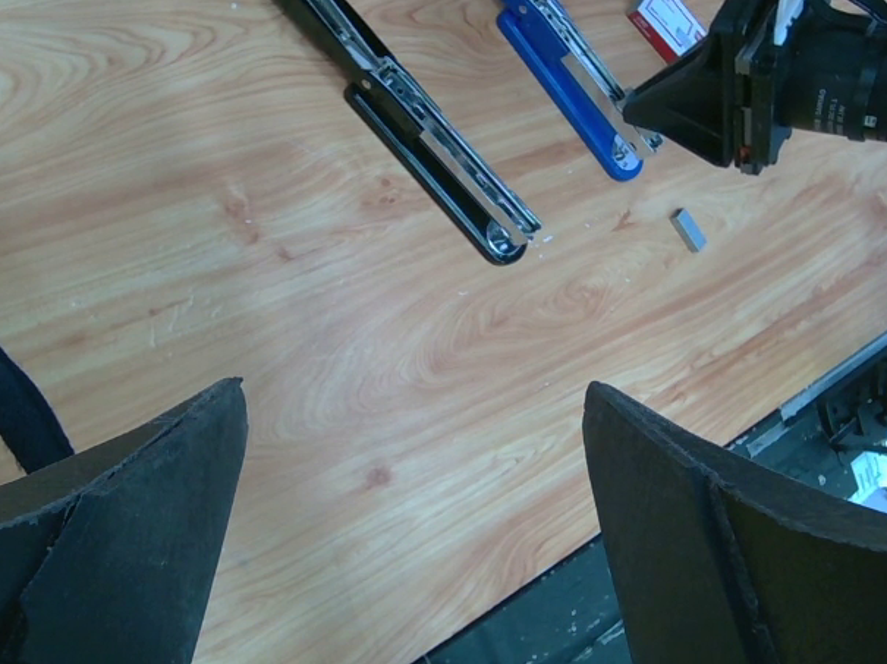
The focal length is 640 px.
Query: What distance along the pointing axis separates the jaws from the blue stapler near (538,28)? Use a full sentence.
Result: The approach-axis offset between the TCP and the blue stapler is 13.1 inches.
Query: Is the blue stapler on the left or right of the gripper as seen in the photo? Use a full sentence.
Result: With respect to the fingers, the blue stapler is located on the right.
